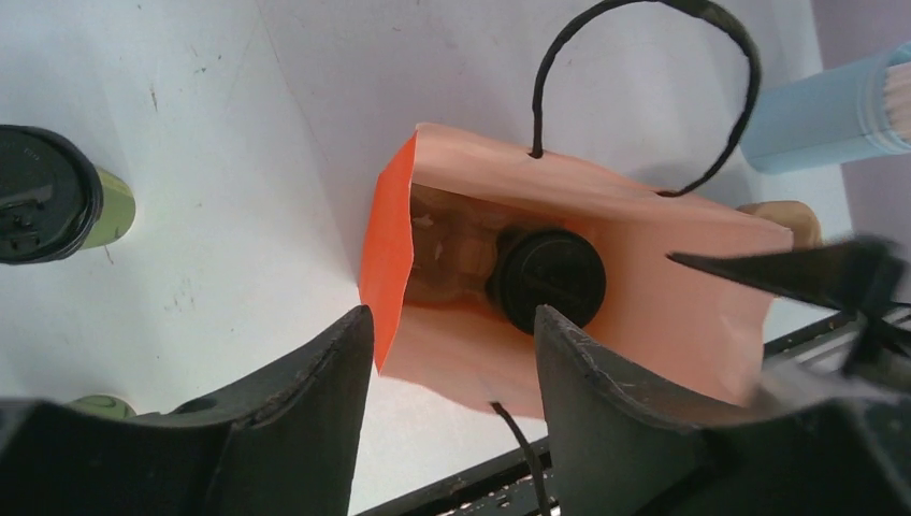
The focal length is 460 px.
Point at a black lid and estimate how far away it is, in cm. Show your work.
Pixel: (48, 182)
Opposite edges: (51, 132), (51, 259)
Size in pixels = 259 - 132 = 127 px
Physical size: about 8.2 cm
Depth = focal length * physical size / size in pixels = 460 * 8.2 / 127 = 29.7 cm
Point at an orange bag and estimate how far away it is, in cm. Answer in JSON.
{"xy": [678, 319], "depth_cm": 32.5}
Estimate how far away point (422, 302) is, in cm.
45.9
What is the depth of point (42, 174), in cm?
29.1
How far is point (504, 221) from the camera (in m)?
0.459
